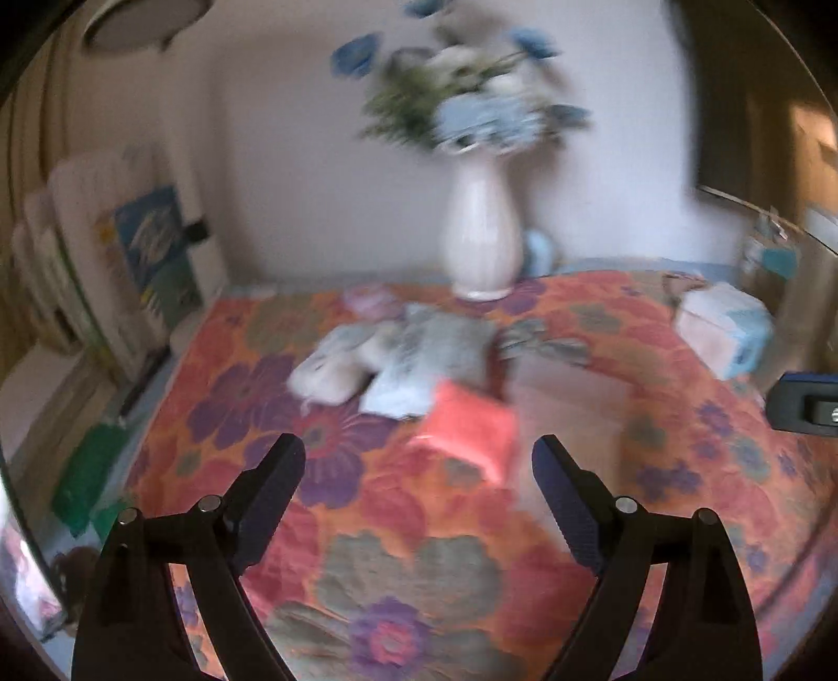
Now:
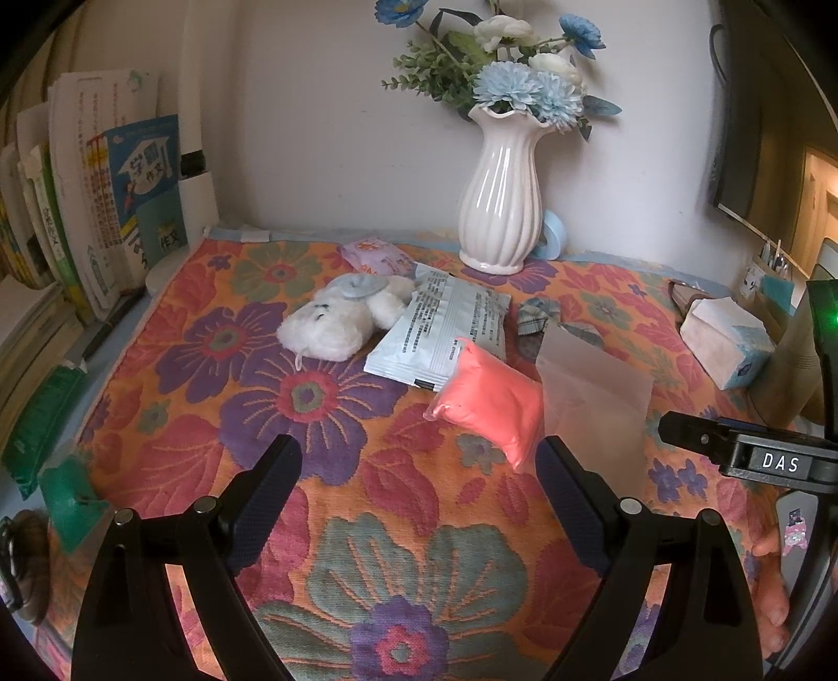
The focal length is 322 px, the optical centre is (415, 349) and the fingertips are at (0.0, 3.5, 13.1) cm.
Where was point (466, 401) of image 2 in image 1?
[444, 430]
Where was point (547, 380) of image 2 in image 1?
[522, 402]
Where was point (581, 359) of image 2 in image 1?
[551, 380]
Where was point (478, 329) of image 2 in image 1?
[458, 362]
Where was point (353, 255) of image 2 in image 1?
[351, 301]
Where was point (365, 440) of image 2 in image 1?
[363, 469]
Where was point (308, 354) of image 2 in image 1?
[312, 400]
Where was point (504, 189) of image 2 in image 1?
[480, 217]
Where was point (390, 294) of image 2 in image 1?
[380, 339]
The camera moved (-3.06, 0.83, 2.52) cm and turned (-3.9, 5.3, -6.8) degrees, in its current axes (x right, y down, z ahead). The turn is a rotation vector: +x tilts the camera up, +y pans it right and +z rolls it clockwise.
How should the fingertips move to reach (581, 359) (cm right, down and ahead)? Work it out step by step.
Same point in image 1: (551, 380)
Lens distortion: too large to triangulate
Estimated depth ≈ 16.7 cm
Right of the camera ≈ 9.5 cm
Down from the camera ≈ 0.6 cm
From the fingertips = (right, down, depth) - fingertips = (9.5, 0.6, 16.7) - (0.0, 3.5, 13.1) = (9.5, -2.9, 3.6) cm
Between the fingers? no
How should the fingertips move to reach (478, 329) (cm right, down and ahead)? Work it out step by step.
Same point in image 1: (458, 362)
Lens distortion: small
With the camera's turn undone = (458, 362) rotated by (3.9, -5.3, 6.8) degrees = (427, 343)
Disparity in x = 427 - 478 = -51 px
Pixels from centre = 427 - 415 = 12 px
Depth = (focal length · move right - pixels from centre · move ahead) / disparity = (322 · (-3.06) - 12 · 2.52) / (-51) = (-985.32 - 30.24) / (-51) = -1015.56 / (-51) = 19.9 cm
Right of the camera = (x - centre x) · depth / focal length = (478 - 415) · 19.9 / 322 = 3.9 cm
Down from the camera = (y - centre y) · depth / focal length = (329 - 349) · 19.9 / 322 = -1.2 cm
From the fingertips = (right, down, depth) - fingertips = (3.9, -1.2, 19.9) - (0.0, 3.5, 13.1) = (3.9, -4.7, 6.8) cm
Between the fingers? no
